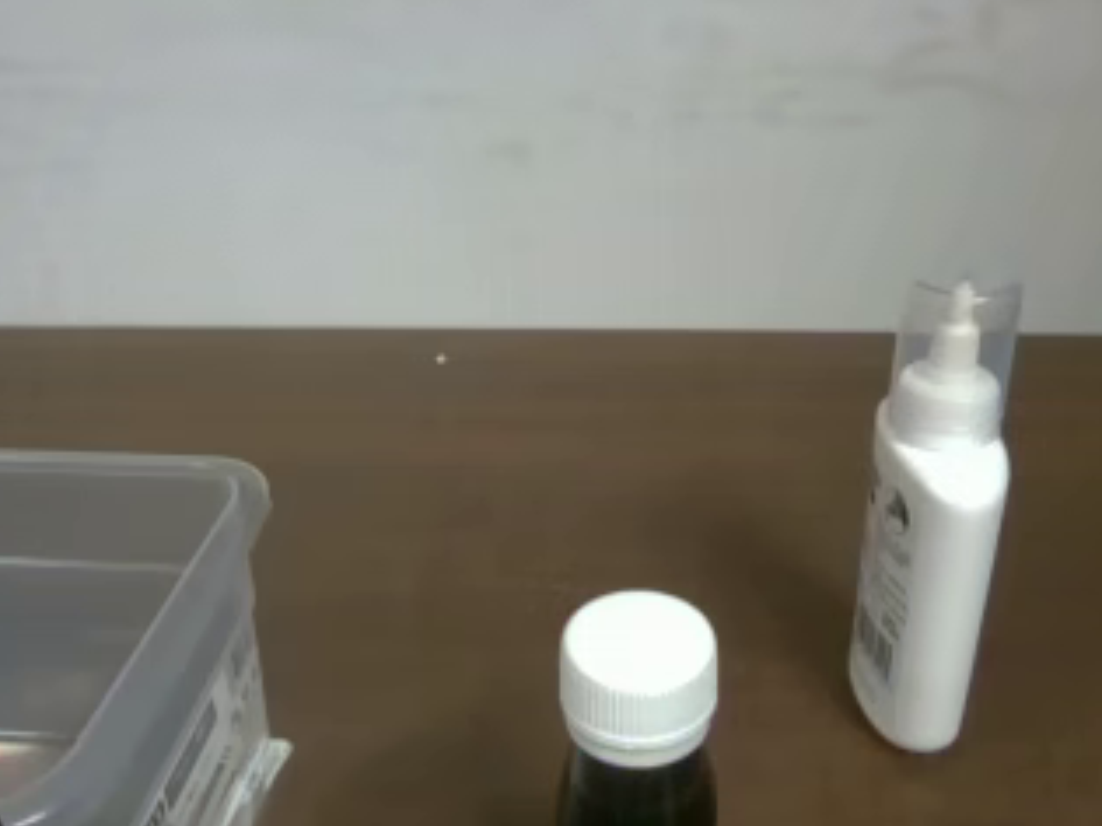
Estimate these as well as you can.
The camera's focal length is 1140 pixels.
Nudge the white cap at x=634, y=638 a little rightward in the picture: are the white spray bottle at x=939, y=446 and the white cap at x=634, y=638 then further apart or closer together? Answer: Closer together
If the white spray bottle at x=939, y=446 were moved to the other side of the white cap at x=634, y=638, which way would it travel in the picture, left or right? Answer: Left
